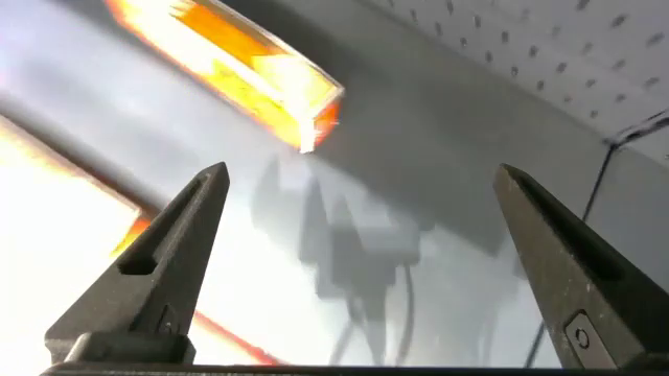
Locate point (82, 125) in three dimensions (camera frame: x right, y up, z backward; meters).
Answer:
(-0.200, 0.051, -0.269)

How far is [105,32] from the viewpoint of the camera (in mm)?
297

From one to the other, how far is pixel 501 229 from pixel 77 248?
31.0 cm

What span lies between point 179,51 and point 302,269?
199mm

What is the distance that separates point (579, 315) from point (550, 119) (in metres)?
0.279

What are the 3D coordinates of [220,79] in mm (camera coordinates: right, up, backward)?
(-88, 86, -265)

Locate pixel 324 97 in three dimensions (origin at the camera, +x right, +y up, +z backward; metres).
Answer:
(-0.006, 0.066, -0.243)

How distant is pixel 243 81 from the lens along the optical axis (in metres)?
0.249

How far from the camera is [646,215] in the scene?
0.941 feet

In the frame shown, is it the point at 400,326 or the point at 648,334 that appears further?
the point at 400,326

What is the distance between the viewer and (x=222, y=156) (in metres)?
0.267

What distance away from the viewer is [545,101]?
30.4 centimetres

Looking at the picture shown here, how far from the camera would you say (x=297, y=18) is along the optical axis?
1.051 ft

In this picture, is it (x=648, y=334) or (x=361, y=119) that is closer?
(x=648, y=334)

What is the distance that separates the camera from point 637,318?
0.070 metres

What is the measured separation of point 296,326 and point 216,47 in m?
0.208

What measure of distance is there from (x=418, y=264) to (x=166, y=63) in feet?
0.884

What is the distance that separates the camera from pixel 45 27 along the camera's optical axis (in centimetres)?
29.4

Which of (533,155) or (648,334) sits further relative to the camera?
(533,155)

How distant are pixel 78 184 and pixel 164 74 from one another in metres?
0.114

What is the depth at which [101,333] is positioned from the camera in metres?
0.063
